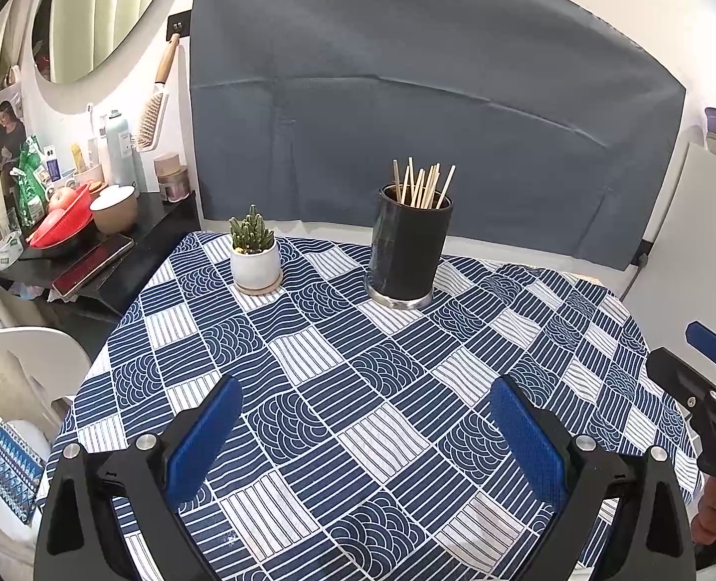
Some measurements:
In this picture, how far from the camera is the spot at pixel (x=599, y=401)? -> Roughly 33.3 centimeters from the viewpoint.
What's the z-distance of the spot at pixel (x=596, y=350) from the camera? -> About 41.8 centimeters from the camera.
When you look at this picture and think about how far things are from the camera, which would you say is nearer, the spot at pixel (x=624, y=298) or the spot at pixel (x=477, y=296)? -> The spot at pixel (x=477, y=296) is in front.
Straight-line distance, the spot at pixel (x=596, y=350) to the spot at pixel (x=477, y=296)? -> About 25.2 centimeters.
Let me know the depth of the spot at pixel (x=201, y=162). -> Roughly 55.0 centimeters from the viewpoint.
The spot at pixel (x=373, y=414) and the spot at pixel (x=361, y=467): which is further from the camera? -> The spot at pixel (x=373, y=414), I'd say.
